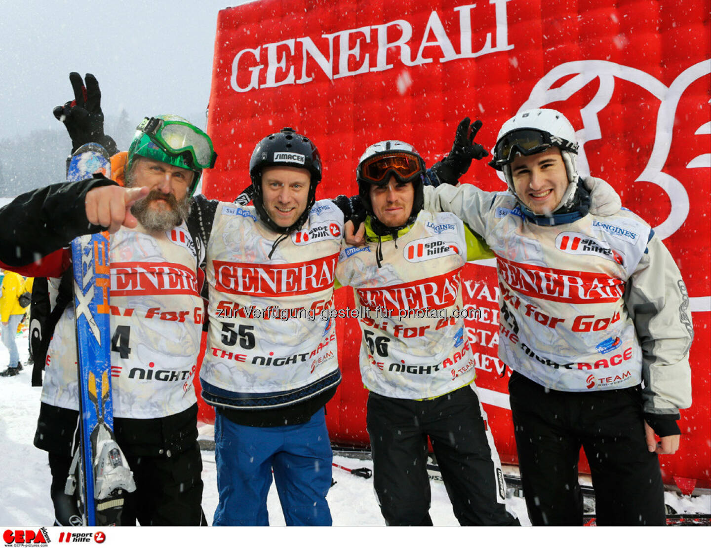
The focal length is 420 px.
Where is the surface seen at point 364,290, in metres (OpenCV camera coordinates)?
(0.05, 0.10, 2.56)

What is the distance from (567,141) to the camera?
2.26 metres

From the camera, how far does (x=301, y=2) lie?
516cm

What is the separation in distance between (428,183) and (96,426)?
2.31 meters

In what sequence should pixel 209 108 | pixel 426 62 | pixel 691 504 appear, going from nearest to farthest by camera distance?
pixel 691 504
pixel 426 62
pixel 209 108

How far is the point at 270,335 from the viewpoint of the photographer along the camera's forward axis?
94.1 inches

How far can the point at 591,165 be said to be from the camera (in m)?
4.08

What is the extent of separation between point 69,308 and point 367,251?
5.33 feet

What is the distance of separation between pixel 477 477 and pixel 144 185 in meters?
2.48

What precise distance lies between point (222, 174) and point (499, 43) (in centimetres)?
354

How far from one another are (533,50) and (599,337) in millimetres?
3334

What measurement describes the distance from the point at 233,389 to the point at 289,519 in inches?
35.1

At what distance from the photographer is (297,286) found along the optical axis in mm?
2412

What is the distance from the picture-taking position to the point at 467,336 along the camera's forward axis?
266 cm

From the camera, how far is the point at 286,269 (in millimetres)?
2396

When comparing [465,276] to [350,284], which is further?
[465,276]

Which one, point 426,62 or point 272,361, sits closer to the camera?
point 272,361

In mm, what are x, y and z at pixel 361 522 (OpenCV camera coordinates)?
(51, 2073, 3516)

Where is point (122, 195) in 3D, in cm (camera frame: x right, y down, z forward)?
(-82, -28, 148)

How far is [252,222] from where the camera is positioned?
2496 mm

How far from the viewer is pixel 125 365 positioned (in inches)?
82.5

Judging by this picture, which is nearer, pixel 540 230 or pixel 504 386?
pixel 540 230

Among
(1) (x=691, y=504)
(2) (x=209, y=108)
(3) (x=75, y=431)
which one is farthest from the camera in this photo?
(2) (x=209, y=108)
